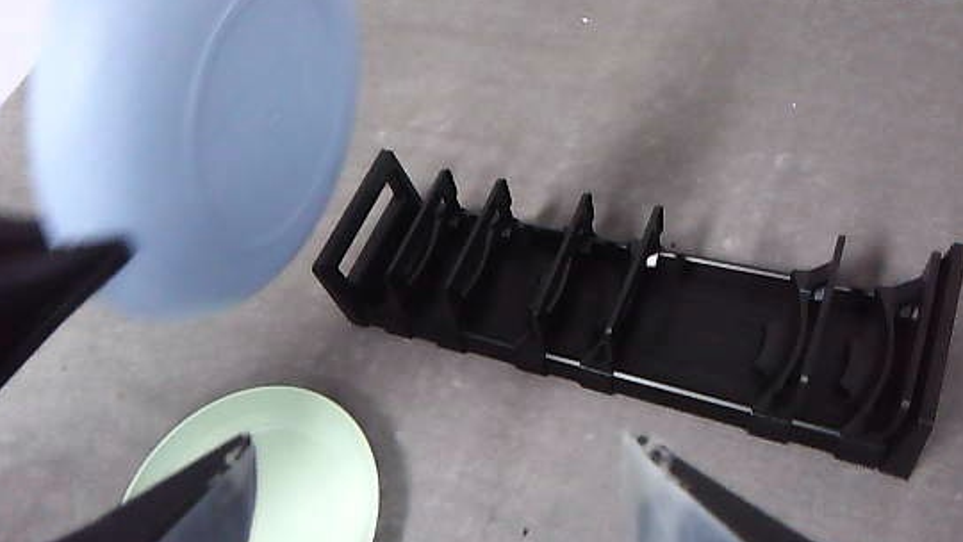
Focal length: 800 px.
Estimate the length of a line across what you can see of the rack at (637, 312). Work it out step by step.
Real span ≈ 40.5 cm
Opposite edges: (326, 240), (946, 363)
Apparent span = √((946 - 326)² + (363 - 240)²) = 632 px
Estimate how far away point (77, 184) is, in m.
0.319
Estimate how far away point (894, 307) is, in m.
0.504
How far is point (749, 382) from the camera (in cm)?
52.0
